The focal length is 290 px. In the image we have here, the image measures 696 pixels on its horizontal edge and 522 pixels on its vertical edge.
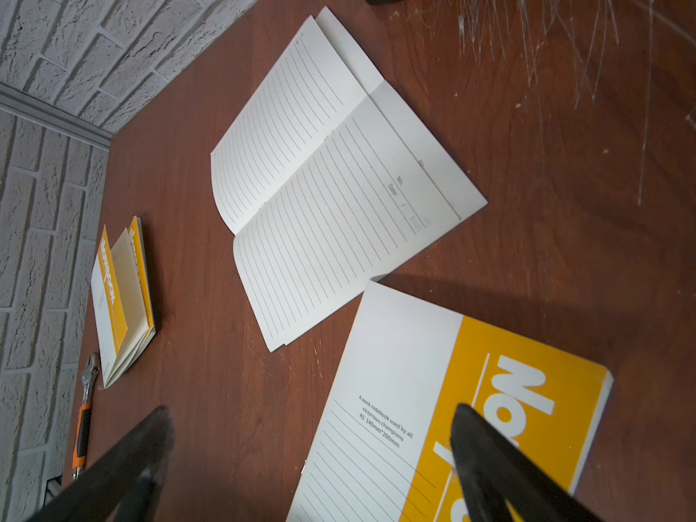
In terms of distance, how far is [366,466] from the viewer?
0.715ft

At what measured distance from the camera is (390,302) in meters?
0.226

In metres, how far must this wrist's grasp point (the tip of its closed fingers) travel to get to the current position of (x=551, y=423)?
0.143

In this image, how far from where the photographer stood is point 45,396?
538 mm

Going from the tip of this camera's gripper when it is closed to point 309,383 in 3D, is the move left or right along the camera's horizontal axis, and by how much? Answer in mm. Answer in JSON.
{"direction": "left", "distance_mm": 25}

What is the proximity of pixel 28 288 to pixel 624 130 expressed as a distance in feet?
2.916

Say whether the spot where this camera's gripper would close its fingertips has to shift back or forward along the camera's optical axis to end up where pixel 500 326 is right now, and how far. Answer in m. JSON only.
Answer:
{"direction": "forward", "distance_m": 0.095}

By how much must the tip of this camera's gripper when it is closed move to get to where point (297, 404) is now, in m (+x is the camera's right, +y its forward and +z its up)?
(-0.036, 0.162, -0.069)

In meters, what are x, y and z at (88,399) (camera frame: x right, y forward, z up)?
(-0.464, 0.475, -0.230)

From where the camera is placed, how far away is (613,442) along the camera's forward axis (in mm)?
161

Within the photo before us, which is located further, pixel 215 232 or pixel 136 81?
pixel 136 81

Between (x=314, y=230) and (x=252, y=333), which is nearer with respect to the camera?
(x=314, y=230)

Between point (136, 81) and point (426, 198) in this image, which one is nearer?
point (426, 198)

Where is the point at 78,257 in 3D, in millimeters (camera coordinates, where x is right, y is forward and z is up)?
(-623, 609, 8)

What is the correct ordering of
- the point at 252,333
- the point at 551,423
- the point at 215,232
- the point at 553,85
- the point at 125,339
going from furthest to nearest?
the point at 125,339
the point at 215,232
the point at 252,333
the point at 553,85
the point at 551,423

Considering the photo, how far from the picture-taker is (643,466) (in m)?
0.155

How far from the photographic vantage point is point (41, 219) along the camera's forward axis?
0.559 metres

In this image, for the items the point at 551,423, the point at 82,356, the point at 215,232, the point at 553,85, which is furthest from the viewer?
the point at 82,356

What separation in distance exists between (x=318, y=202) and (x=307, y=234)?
0.029m

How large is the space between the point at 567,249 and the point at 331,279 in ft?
0.519

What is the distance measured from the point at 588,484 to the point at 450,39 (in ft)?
0.899

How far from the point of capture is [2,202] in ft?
1.674

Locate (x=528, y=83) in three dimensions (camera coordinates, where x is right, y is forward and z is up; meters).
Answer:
(0.115, 0.201, 0.107)

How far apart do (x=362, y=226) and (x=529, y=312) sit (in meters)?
0.125

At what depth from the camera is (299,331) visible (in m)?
0.265

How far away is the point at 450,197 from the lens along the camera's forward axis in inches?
8.49

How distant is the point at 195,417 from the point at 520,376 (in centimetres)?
33.2
